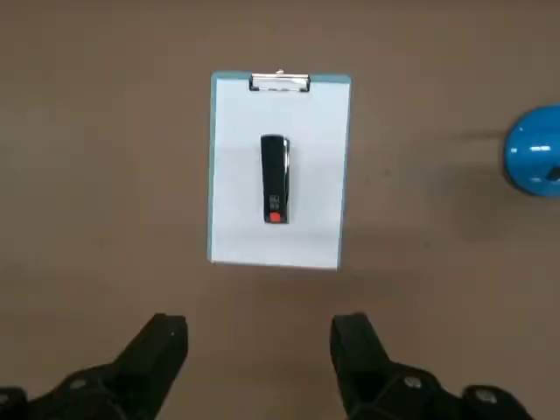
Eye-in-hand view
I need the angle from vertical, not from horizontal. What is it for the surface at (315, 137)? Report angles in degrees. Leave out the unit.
90
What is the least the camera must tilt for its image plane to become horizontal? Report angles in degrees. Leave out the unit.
7
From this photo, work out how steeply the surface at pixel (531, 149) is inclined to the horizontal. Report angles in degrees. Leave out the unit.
23
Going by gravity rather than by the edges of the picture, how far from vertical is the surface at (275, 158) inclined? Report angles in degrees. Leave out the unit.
82
